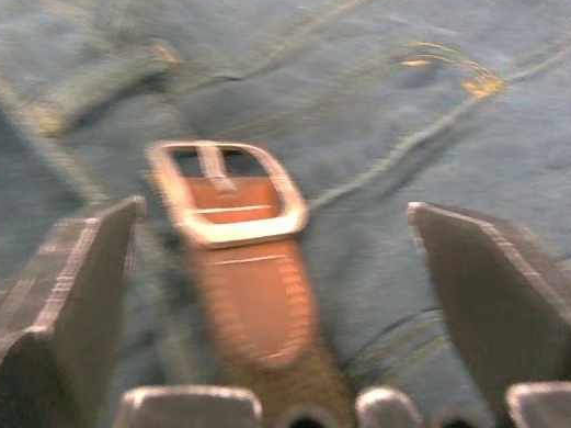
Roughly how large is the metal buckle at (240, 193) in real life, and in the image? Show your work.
Real size ≈ 4.5 cm
Opposite edges: (163, 196), (298, 192)
Size in the image = sqrt((298 - 163)^2 + (196 - 192)^2) = 135 px
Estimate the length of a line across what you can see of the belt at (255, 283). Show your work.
Real size ≈ 3.2 cm
Opposite edges: (204, 302), (303, 266)
Size in the image = sqrt((303 - 204)^2 + (302 - 266)^2) = 105 px
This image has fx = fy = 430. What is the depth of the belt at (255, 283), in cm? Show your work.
Depth = focal length * real size / size in the image = 430 * 3.2 / 105 = 13.1 cm
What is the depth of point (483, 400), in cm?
7.5
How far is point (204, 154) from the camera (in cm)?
15.0
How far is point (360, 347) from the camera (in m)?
0.13
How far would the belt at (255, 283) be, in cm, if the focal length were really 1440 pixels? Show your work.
Depth = focal length * real size / size in the image = 1440 * 3.2 / 105 = 43.9 cm
